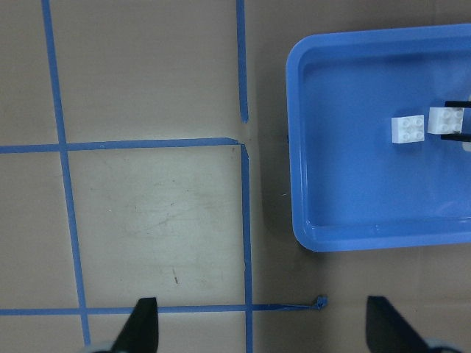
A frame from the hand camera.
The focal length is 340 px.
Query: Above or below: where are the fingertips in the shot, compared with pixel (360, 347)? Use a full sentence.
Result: The fingertips appear above pixel (360, 347) in the shot.
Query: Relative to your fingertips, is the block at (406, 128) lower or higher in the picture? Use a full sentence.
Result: The block at (406, 128) is higher in the picture.
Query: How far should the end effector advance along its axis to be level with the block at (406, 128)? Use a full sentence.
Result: The remaining forward travel before the fingers are even with the block at (406, 128) is 27.2 centimeters.
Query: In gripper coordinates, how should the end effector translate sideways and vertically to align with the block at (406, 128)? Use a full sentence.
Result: To line the gripper up with the block at (406, 128) in its own frame, it should move 19.3 centimeters to the right and 8.9 centimeters up.
